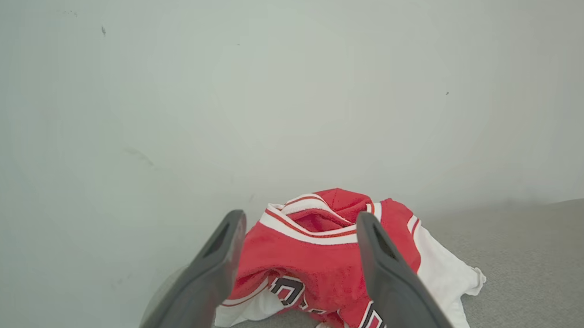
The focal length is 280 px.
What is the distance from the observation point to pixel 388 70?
18.48 inches

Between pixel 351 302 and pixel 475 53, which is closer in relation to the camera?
pixel 351 302

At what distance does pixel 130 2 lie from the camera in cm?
35.4

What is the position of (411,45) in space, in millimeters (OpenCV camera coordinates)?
(190, -189, 466)

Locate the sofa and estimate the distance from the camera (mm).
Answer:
[570, 294], 268 mm

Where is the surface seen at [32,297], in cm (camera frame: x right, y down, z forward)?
(-42.5, 21.5, 42.9)

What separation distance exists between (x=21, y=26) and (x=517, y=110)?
81.5cm

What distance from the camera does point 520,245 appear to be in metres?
0.36

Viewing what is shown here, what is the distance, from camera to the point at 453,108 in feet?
1.73

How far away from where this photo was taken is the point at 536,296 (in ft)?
0.88

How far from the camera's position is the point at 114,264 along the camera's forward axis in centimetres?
45.1

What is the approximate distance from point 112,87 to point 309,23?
274 mm

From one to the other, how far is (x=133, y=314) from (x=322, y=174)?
434 mm

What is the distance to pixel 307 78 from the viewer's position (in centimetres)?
43.8

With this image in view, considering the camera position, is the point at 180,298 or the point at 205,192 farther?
the point at 205,192

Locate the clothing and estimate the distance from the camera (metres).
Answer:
(304, 249), 0.210 metres

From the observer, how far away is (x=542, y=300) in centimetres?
26.2

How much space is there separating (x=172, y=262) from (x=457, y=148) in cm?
59.0

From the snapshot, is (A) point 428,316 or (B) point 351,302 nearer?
(A) point 428,316
